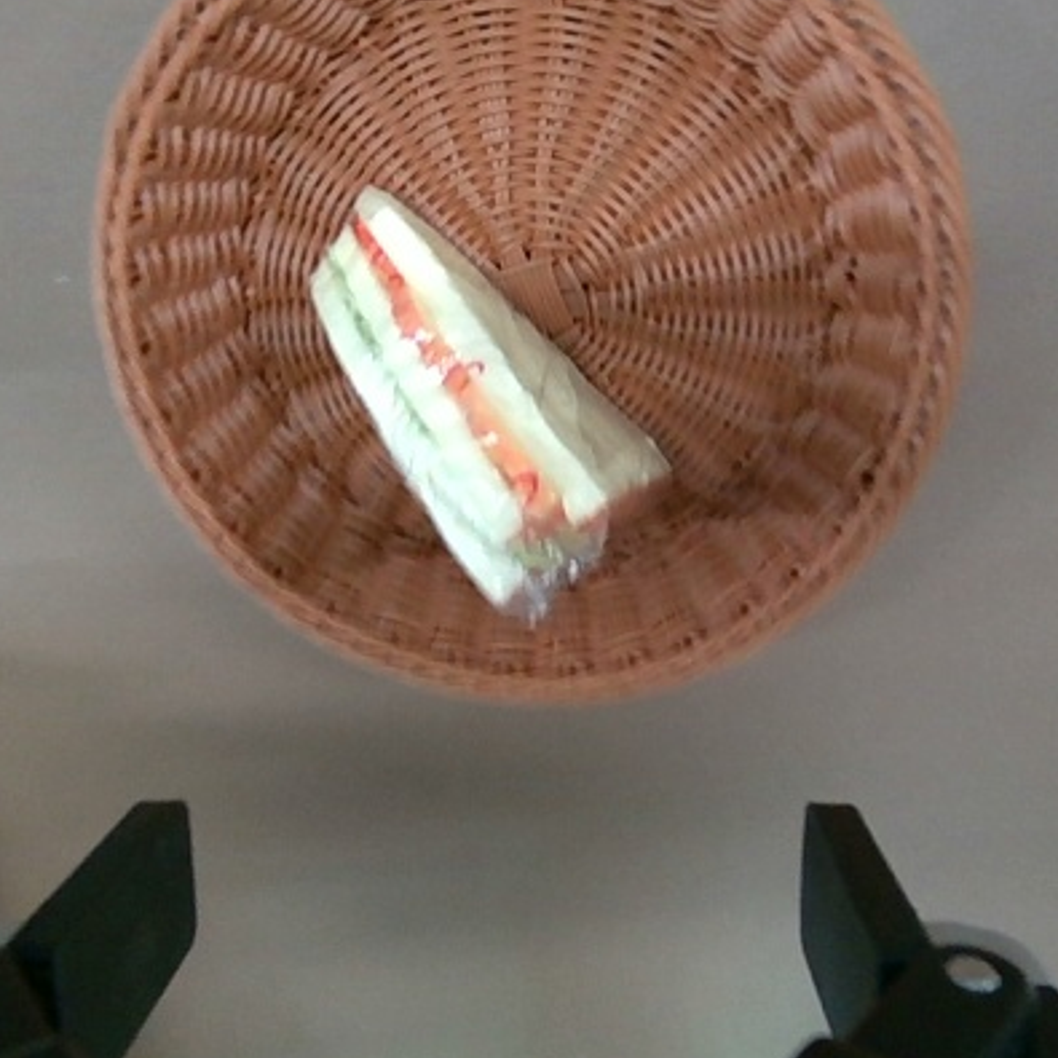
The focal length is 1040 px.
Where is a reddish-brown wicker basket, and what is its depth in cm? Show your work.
Position in the image: (791, 178)
Endpoints: (100, 265), (968, 265)
Size in the image = 968 - 100 = 868 px
Real size ≈ 28.6 cm
Depth = focal length × real size / size in the image = 1040 × 28.6 / 868 = 34.3 cm
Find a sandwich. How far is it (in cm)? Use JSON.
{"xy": [483, 405], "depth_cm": 31.2}
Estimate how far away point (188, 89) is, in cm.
33.2
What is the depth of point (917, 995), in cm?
10.1
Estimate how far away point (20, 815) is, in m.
0.50
